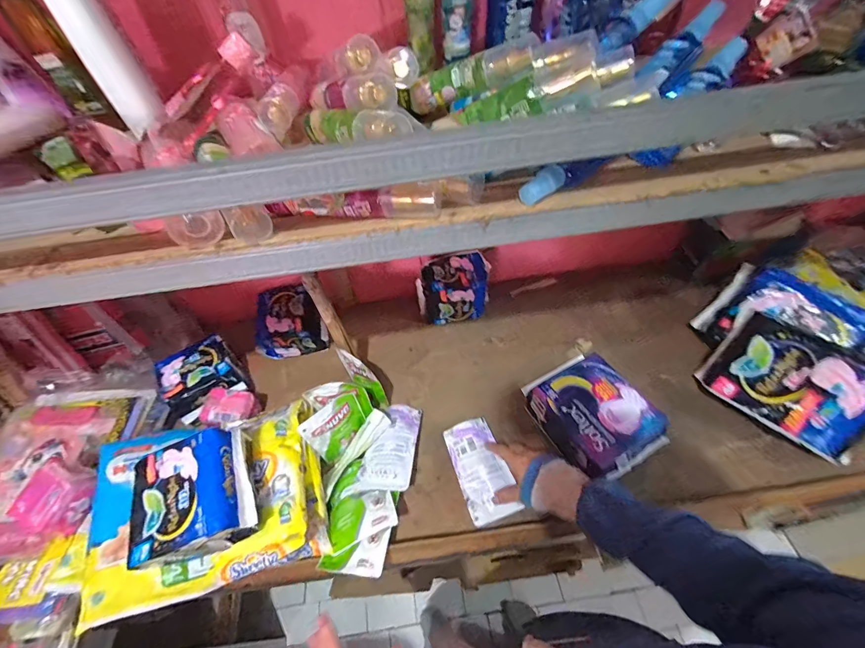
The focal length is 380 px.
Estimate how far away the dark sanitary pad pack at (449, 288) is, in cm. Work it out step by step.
Opposite edges: (415, 286), (489, 286)
True size ≈ 14.9 cm
Apparent size = 489 − 415 = 74 px
Distance from the camera = focal length × true size ÷ apparent size = 380 × 14.9 ÷ 74 = 76.5 cm
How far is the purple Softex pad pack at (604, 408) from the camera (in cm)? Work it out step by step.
Opposite edges: (559, 365), (635, 467)
True size ≈ 20.8 cm
Apparent size = √((635 − 559)² + (467 − 365)²) = 127 px
Distance from the camera = focal length × true size ÷ apparent size = 380 × 20.8 ÷ 127 = 62.2 cm
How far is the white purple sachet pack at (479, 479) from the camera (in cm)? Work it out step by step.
Opposite edges: (465, 420), (500, 520)
True size ≈ 17.1 cm
Apparent size = √((500 − 465)² + (520 − 420)²) = 106 px
Distance from the camera = focal length × true size ÷ apparent size = 380 × 17.1 ÷ 106 = 61.3 cm
